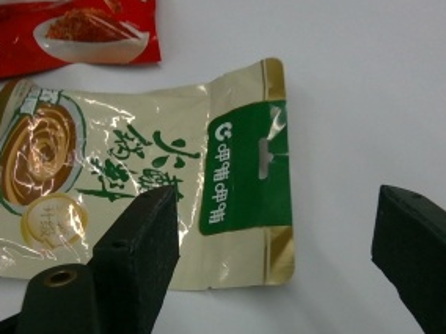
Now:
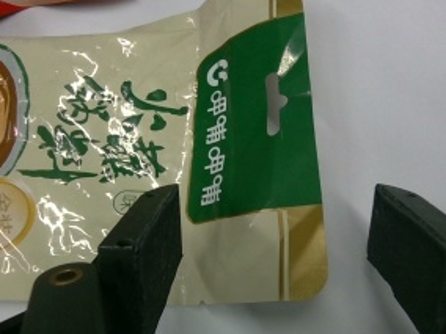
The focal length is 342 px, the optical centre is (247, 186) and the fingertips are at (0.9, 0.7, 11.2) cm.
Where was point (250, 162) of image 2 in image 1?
[245, 195]
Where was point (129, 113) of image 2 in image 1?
[159, 154]
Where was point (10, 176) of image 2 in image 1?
[69, 193]
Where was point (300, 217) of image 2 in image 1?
[278, 233]
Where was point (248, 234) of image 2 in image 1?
[243, 243]
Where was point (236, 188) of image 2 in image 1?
[235, 213]
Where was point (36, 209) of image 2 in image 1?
[89, 218]
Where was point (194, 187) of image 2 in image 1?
[204, 210]
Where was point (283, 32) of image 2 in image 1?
[272, 110]
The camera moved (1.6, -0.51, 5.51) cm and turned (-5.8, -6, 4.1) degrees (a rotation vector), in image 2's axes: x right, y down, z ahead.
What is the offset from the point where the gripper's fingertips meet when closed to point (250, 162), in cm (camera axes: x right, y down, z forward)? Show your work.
Same point in image 1: (245, 195)
Lens distortion: small
With the camera's turn undone = (245, 195) rotated by (5.8, 6, -4.1) degrees = (280, 159)
Parallax in x = 280 - 250 = 30 px
Pixels from centre = 280 - 247 = 33 px
Depth = (focal length * move right - pixels from centre * move ahead) / parallax = (342 * 1.6 - 33 * 5.51) / 30 = (547.2 - 181.83) / 30 = 365.37 / 30 = 12.2 cm
Right of the camera = (x - centre x) * depth / focal length = (250 - 247) * 12.2 / 342 = 0.1 cm
Down from the camera = (y - centre y) * depth / focal length = (162 - 186) * 12.2 / 342 = -0.9 cm
From the fingertips = (right, down, depth) - fingertips = (0.1, -0.9, 12.2) - (0.9, 0.7, 11.2) = (-0.8, -1.6, 1.0) cm
Is that point where the fingertips would close? maybe
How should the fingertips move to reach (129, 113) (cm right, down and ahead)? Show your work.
Same point in image 1: (159, 154)
Lens distortion: small
With the camera's turn undone = (159, 154) rotated by (5.8, 6, -4.1) degrees = (192, 125)
Parallax in x = 192 - 129 = 63 px
Pixels from centre = 192 - 247 = -55 px
Depth = (focal length * move right - pixels from centre * move ahead) / parallax = (342 * 1.6 - (-55) * 5.51) / 63 = (547.2 - (-303.05)) / 63 = 850.25 / 63 = 13.5 cm
Right of the camera = (x - centre x) * depth / focal length = (129 - 247) * 13.5 / 342 = -4.7 cm
Down from the camera = (y - centre y) * depth / focal length = (113 - 186) * 13.5 / 342 = -2.9 cm
From the fingertips = (right, down, depth) - fingertips = (-4.7, -2.9, 13.5) - (0.9, 0.7, 11.2) = (-5.6, -3.6, 2.3) cm
Is that point where the fingertips would close? no
